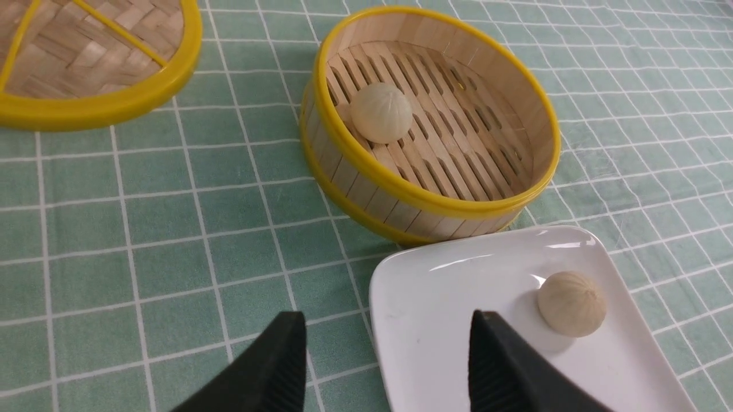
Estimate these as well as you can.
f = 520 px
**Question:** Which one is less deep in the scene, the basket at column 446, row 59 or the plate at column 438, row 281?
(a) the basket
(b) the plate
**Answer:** b

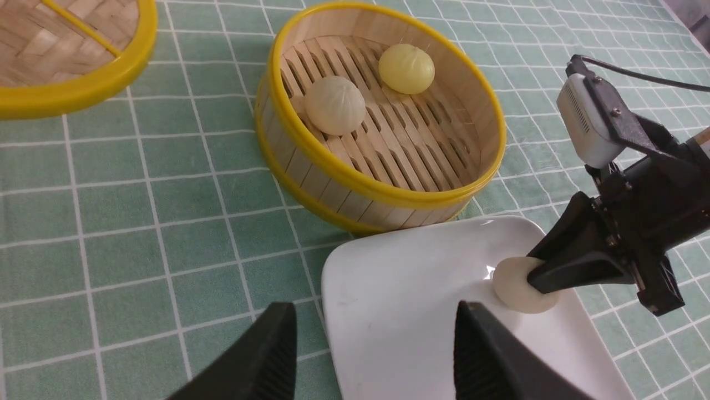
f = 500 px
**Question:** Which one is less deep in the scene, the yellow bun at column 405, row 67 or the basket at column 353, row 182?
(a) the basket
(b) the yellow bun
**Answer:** a

